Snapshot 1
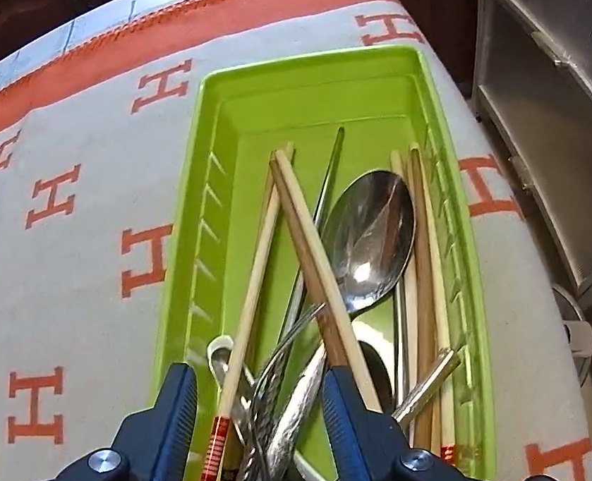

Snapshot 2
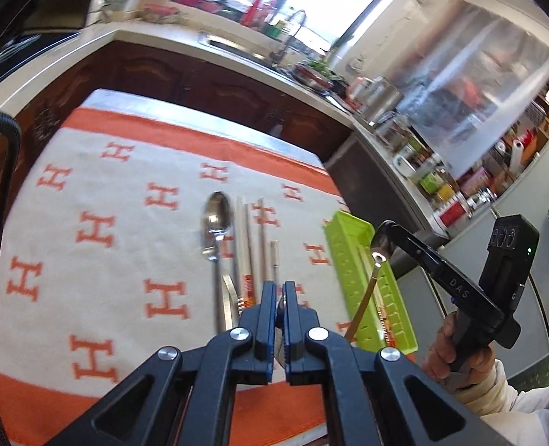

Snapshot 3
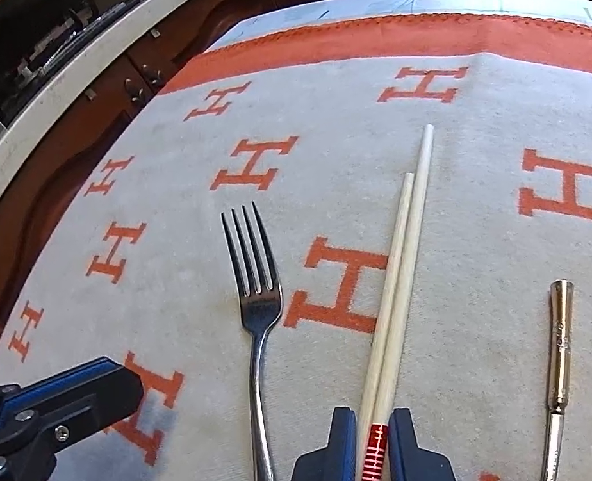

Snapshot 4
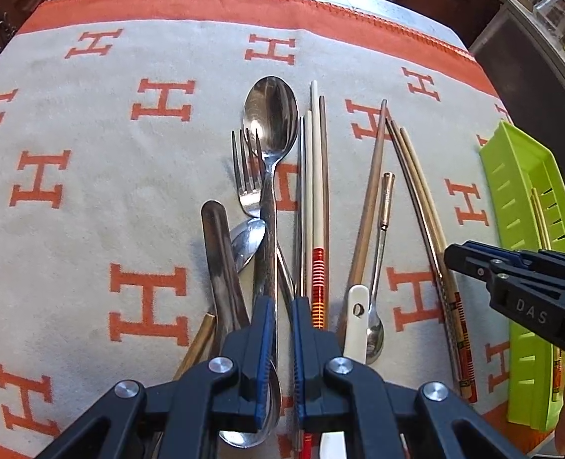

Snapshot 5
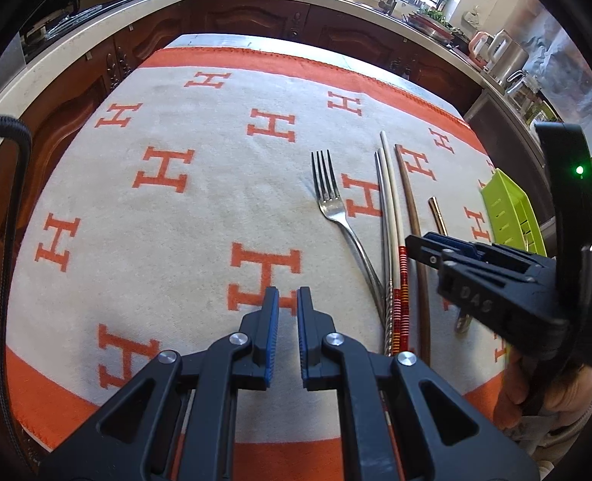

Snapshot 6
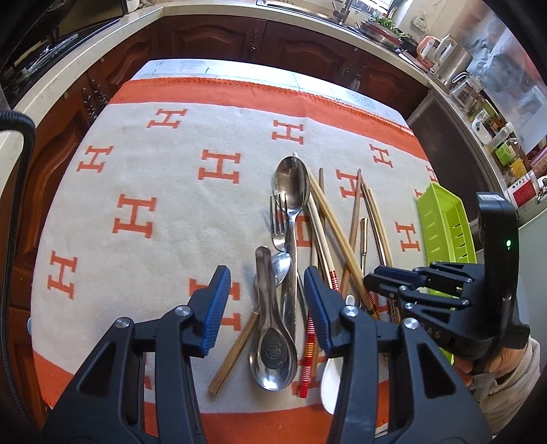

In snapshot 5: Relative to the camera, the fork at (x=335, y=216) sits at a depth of 17.7 cm.
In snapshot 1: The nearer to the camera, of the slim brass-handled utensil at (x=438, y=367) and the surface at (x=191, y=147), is the slim brass-handled utensil at (x=438, y=367).
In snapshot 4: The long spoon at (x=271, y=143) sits 20.0 cm from the camera.
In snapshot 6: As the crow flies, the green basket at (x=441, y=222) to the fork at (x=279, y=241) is 24.0 cm.
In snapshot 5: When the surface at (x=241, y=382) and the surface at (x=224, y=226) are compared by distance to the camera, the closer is the surface at (x=241, y=382).
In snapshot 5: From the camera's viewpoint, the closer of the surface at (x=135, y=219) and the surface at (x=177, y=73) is the surface at (x=135, y=219).
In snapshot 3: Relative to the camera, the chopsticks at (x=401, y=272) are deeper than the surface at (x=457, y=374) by 3.0 cm.
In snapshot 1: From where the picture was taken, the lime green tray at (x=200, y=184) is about 19.9 cm away.
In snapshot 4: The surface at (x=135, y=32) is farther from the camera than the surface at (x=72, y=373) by 9.8 cm.
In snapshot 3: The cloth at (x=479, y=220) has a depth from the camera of 15.1 cm.
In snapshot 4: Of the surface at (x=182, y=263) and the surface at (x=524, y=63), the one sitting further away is the surface at (x=524, y=63).
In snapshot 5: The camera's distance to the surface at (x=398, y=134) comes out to 25.8 cm.
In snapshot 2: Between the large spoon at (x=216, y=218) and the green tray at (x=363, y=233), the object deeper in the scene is the green tray.
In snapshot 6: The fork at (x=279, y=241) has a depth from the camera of 20.7 cm.
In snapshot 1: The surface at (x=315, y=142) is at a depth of 23.9 cm.
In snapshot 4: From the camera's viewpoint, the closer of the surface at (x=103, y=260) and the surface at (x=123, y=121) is the surface at (x=103, y=260).
